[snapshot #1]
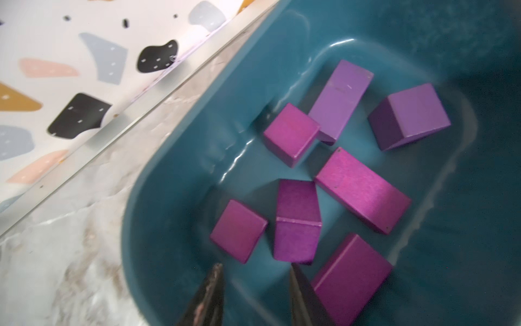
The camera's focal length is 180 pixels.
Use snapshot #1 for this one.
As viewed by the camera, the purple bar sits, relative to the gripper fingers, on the right.
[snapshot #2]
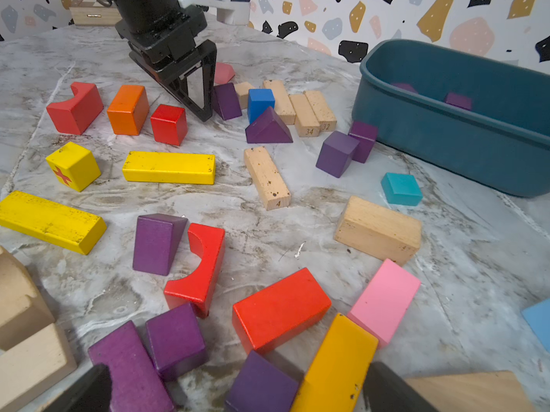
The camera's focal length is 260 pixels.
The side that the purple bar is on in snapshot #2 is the right.
